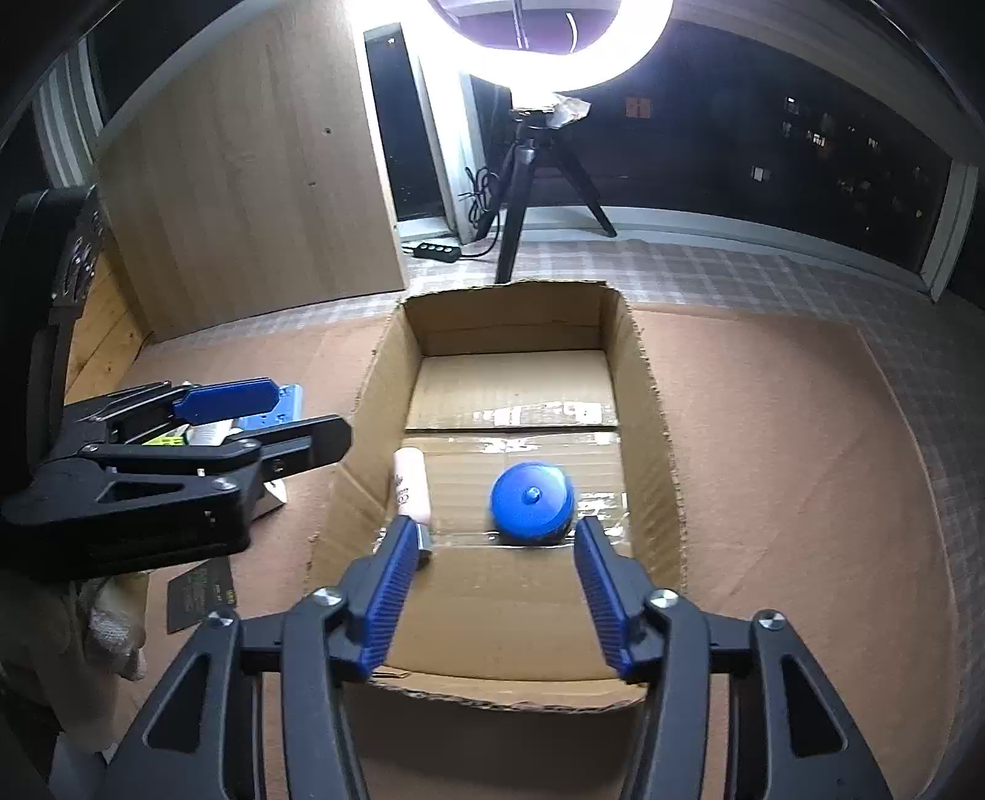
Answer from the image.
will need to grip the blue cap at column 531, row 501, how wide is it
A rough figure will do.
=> 49 mm.
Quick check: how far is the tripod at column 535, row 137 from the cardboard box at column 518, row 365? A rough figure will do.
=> 255 mm.
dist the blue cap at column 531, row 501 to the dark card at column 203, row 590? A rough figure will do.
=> 272 mm.
